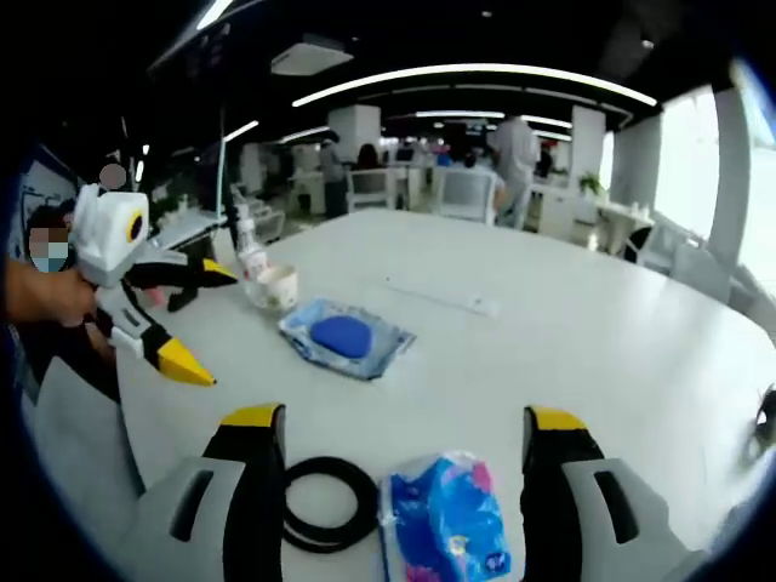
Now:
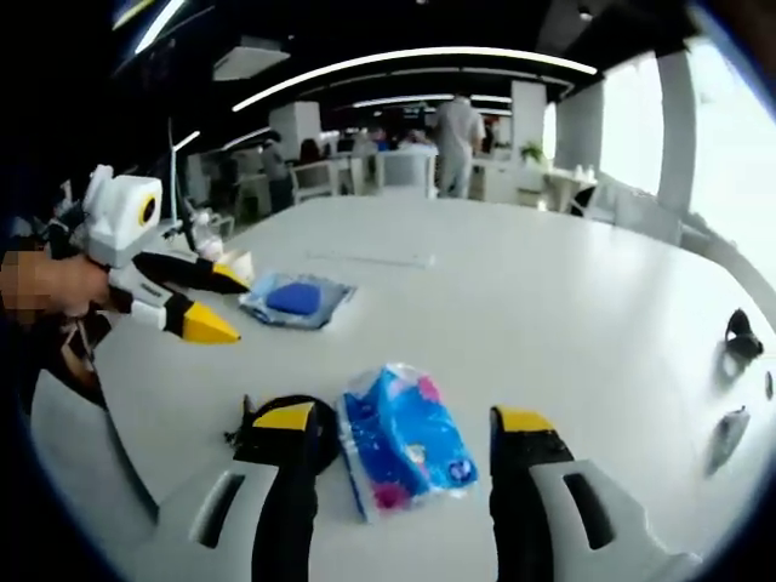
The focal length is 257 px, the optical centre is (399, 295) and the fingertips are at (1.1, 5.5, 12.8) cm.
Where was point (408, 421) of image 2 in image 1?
[456, 511]
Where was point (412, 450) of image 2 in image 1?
[455, 541]
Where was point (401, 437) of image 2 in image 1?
[447, 529]
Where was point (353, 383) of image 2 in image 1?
[404, 466]
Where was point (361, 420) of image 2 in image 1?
[405, 501]
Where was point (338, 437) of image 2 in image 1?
[377, 515]
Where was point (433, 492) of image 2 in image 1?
out of view
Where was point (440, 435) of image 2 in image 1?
[486, 529]
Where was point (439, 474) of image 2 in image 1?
[475, 565]
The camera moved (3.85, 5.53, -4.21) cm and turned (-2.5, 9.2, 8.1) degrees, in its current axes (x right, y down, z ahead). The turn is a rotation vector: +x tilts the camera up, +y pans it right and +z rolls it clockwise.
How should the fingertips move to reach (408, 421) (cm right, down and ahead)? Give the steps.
Match in image 1: (456, 511)
Lens distortion: too large to triangulate
Depth ≈ 20.8 cm
Right of the camera ≈ 0.7 cm
Down from the camera ≈ 11.2 cm
From the fingertips = (right, down, depth) - fingertips = (0.7, 11.2, 20.8) - (1.1, 5.5, 12.8) = (-0.4, 5.7, 8.0) cm
Between the fingers? no
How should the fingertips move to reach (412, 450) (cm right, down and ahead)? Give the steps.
Match in image 1: (455, 541)
Lens distortion: too large to triangulate
Depth ≈ 18.6 cm
Right of the camera ≈ 1.1 cm
Down from the camera ≈ 13.0 cm
From the fingertips = (right, down, depth) - fingertips = (1.1, 13.0, 18.6) - (1.1, 5.5, 12.8) = (0.0, 7.5, 5.8) cm
Between the fingers? no
